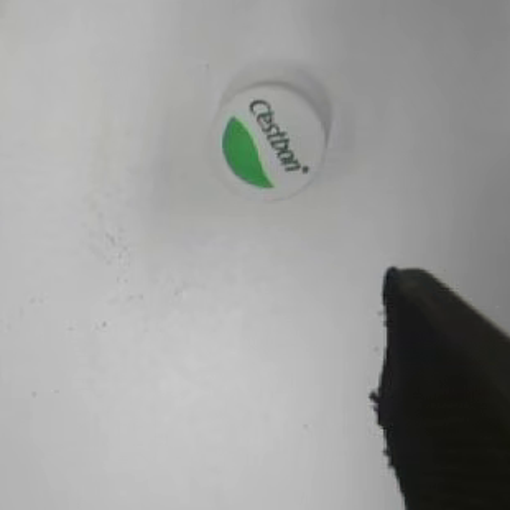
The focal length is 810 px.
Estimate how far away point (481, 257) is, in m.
0.217
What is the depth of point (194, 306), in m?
0.232
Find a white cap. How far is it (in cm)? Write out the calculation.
Location: (268, 127)
Opposite edges: (263, 83), (279, 199)
Size in pixels = √((279 − 263)² + (199 − 83)²) = 117 px
Actual size ≈ 3.0 cm
Depth = focal length × actual size ÷ size in pixels = 810 × 3.0 ÷ 117 = 20.8 cm
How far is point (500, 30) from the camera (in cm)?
21.0
